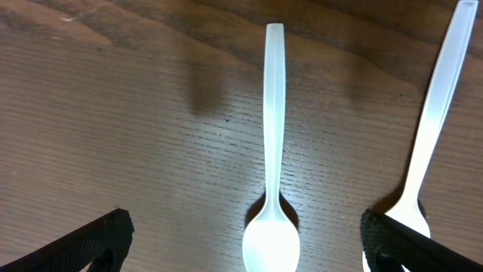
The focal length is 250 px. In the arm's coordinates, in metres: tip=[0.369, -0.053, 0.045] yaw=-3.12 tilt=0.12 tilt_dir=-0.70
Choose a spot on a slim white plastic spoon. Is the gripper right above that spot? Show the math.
Slim white plastic spoon: at (272, 151)
Where the gripper would land: (249, 158)
Gap right in the image ≈ 0.013 m
Gap up in the image ≈ 0.006 m
Image right, in the arm's axes = (cos(yaw), sin(yaw)) = (cos(-3.12), sin(-3.12)) = (-1.000, -0.022)
Image up, in the arm's axes = (-sin(yaw), cos(yaw)) = (0.022, -1.000)
Move = gap right × image right + gap up × image up = 0.013 × (-1.000, -0.022) + 0.006 × (0.022, -1.000) = (-0.013, -0.006) m
New position = tip + move = (0.369, -0.053) + (-0.013, -0.006) = (0.356, -0.059) m
Distance to move = √((-0.013)² + (-0.006)²) = 0.014 m
Lined up (within 0.02 m)? 0.014 < 0.02, so yes
